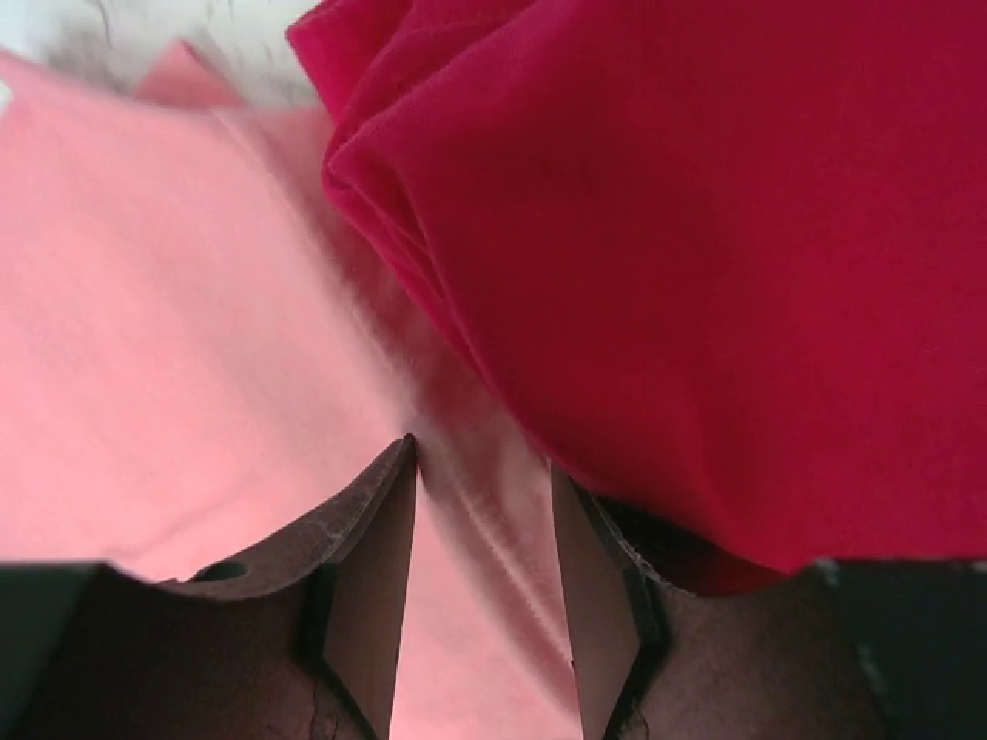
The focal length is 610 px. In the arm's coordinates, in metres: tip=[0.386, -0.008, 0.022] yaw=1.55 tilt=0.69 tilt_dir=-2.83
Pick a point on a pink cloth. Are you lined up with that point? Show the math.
Pink cloth: at (156, 387)
Going straight down, the gripper lands at: (490, 445)
Error right in the image ≈ -0.106 m
Error up in the image ≈ 0.009 m
Image right, in the arm's axes = (cos(yaw), sin(yaw)) = (cos(1.55), sin(1.55)) = (0.021, 1.000)
Image up, in the arm's axes = (-sin(yaw), cos(yaw)) = (-1.000, 0.021)
Move = error right · image right + error up · image up = -0.106 · (0.021, 1.000) + 0.009 · (-1.000, 0.021) = (-0.011, -0.106) m
New position = tip + move = (0.386, -0.008) + (-0.011, -0.106) = (0.375, -0.114) m
Distance to move = √((-0.011)² + (-0.106)²) = 0.107 m
Lined up (within 0.02 m)? 0.107 ≥ 0.02, so no
